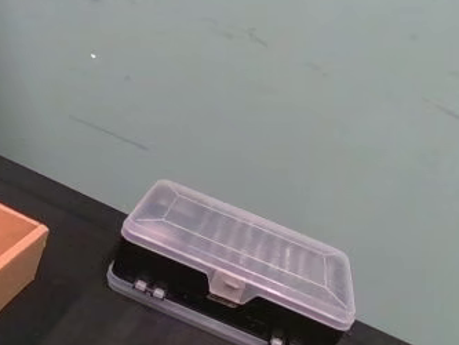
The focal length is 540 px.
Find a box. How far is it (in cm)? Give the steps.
Pixel: (199, 258)
Endpoints: (123, 227), (350, 323)
Apparent size = √((350 − 123)² + (323 − 227)²) = 246 px
Actual size ≈ 14.9 cm
Depth = focal length × actual size / apparent size = 540 × 14.9 / 246 = 32.7 cm
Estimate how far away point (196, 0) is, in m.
0.63
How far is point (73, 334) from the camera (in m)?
0.31
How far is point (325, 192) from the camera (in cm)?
65.7
